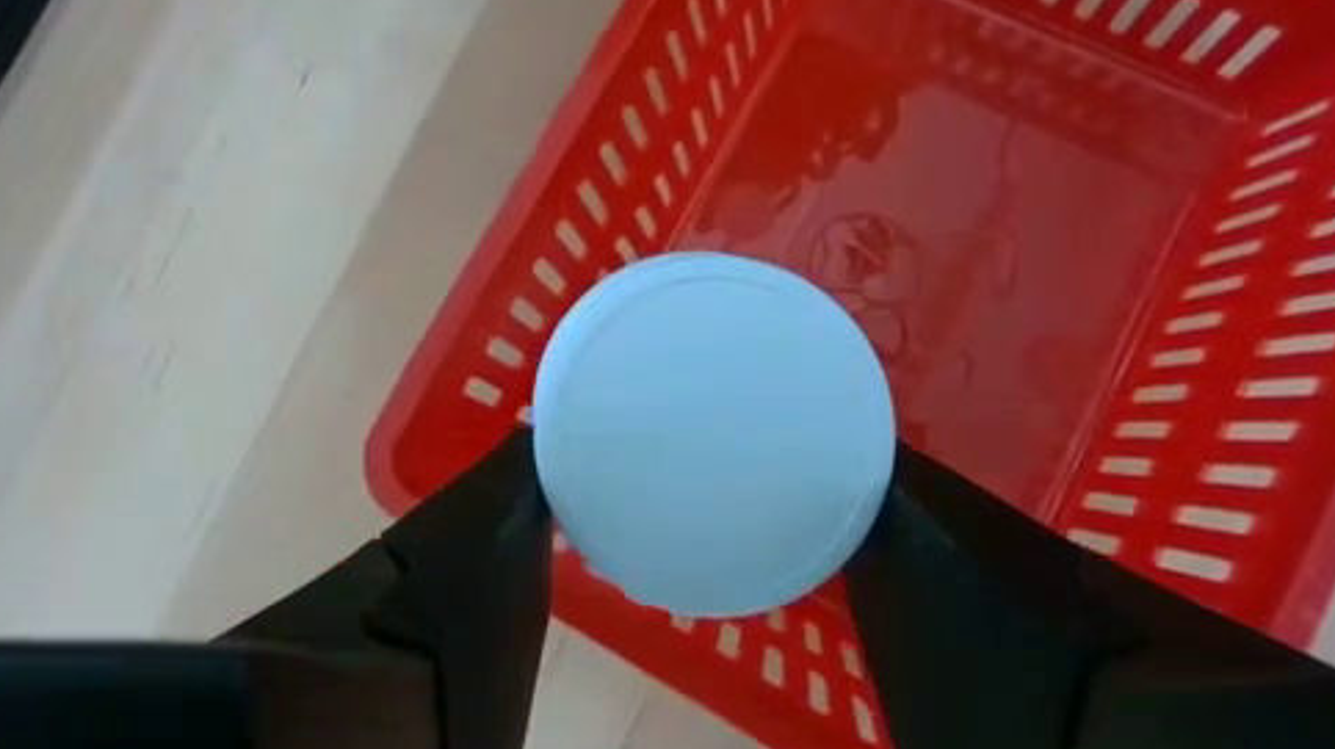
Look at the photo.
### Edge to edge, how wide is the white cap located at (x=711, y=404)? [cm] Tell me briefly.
My estimate is 3.4 centimetres.

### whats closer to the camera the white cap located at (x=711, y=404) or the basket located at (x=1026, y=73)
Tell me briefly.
Should be the white cap.

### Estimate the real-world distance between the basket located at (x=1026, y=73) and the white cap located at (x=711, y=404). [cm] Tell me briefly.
Roughly 13.1 centimetres.

